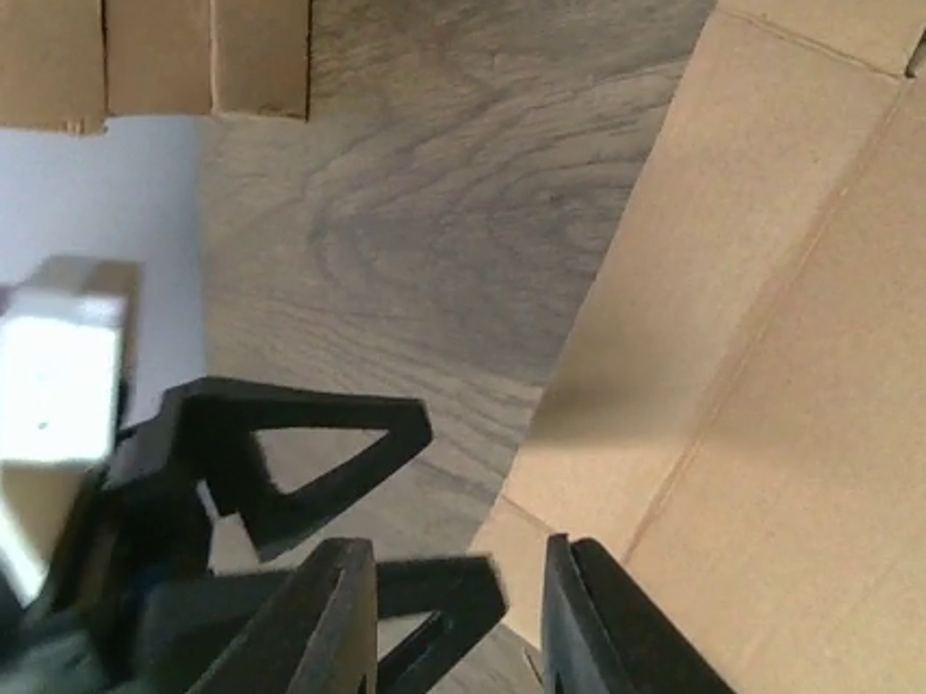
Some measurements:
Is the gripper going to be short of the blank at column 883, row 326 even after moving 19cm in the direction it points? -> no
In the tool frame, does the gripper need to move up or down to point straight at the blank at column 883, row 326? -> down
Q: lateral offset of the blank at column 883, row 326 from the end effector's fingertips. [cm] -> right by 10.0
